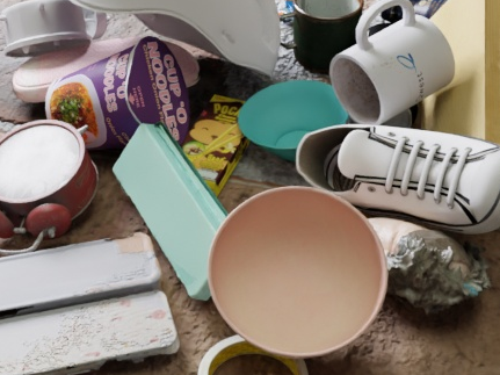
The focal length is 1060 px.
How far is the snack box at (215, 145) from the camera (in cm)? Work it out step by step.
Opposite edges: (241, 101), (201, 177)
Actual span ≈ 9.4 cm
Apparent span = √((241 − 201)² + (177 − 101)²) = 86 px
Depth = focal length × actual span / apparent span = 1060 × 9.4 / 86 = 115.9 cm
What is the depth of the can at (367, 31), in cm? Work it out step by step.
Opposite edges: (381, 19), (381, 124)
Actual span ≈ 11.8 cm
Apparent span = 124 − 19 = 105 px
Depth = focal length × actual span / apparent span = 1060 × 11.8 / 105 = 119.1 cm
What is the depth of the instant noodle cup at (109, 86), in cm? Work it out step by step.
Opposite edges: (46, 94), (188, 94)
Actual span ≈ 15.3 cm
Apparent span = 188 − 46 = 142 px
Depth = focal length × actual span / apparent span = 1060 × 15.3 / 142 = 114.2 cm
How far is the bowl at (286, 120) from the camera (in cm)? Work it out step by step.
Opposite edges: (250, 142), (329, 84)
Actual span ≈ 10.7 cm
Apparent span = √((329 − 250)² + (142 − 84)²) = 98 px
Depth = focal length × actual span / apparent span = 1060 × 10.7 / 98 = 115.7 cm
